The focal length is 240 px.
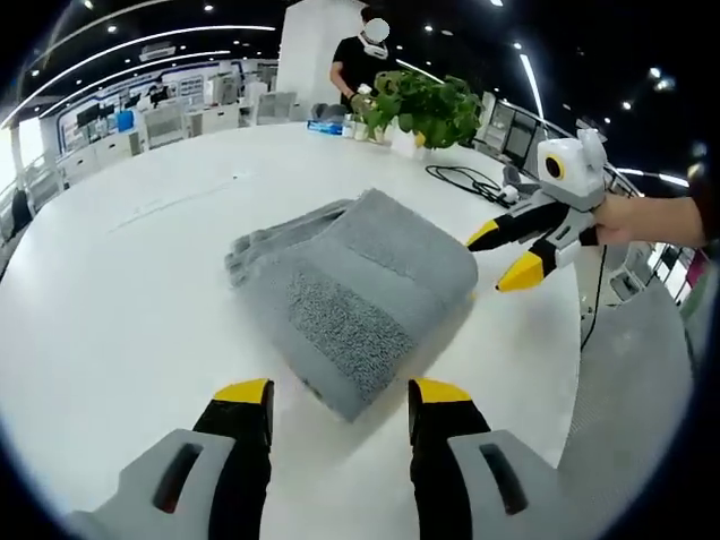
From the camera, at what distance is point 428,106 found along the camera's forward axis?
0.522 m

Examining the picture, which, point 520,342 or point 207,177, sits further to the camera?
point 207,177

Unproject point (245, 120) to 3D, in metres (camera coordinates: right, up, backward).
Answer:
(-1.255, 1.669, -2.057)

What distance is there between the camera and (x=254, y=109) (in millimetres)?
1985

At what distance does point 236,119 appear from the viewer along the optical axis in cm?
191.5

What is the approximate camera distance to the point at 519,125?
178.57 inches

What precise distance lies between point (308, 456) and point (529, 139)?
289.16 inches

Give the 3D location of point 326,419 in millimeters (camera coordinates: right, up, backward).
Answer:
(-20, -91, -125)

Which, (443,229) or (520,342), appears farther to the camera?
(443,229)

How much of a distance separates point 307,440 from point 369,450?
0.124ft

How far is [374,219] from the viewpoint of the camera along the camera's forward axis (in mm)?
232

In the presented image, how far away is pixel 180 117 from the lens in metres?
1.504

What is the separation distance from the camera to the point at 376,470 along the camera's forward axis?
0.346 ft

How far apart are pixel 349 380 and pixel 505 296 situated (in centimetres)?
23.0

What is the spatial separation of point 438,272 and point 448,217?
22.1 cm

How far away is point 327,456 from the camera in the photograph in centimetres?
10.8

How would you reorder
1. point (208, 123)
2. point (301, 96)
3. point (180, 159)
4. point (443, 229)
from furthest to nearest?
point (301, 96), point (208, 123), point (180, 159), point (443, 229)

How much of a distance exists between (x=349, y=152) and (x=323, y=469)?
64.9cm

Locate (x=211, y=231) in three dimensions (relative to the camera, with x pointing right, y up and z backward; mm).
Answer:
(-177, 47, -245)

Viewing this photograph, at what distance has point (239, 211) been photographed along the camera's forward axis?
28.5 cm

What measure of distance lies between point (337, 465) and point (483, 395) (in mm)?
123

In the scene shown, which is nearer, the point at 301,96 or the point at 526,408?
the point at 526,408

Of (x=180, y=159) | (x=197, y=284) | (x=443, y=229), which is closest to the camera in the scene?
(x=197, y=284)
